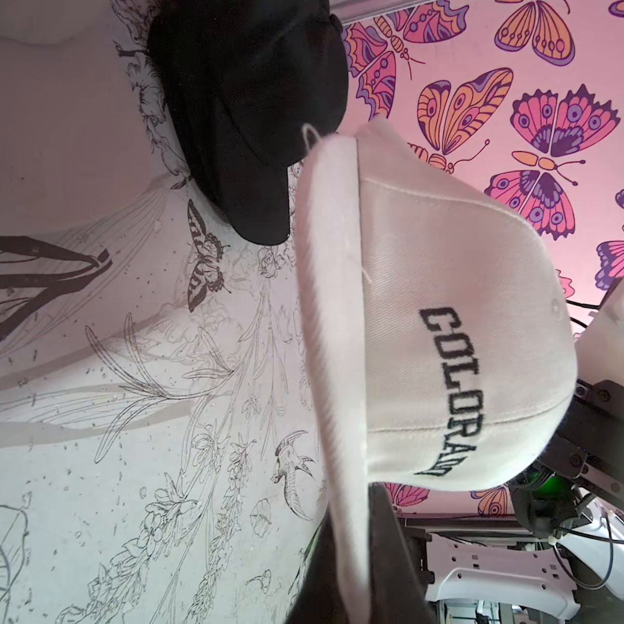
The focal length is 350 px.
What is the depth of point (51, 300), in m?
0.182
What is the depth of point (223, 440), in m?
0.312
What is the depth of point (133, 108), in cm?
24.7
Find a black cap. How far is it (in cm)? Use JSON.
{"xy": [251, 59], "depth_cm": 26.1}
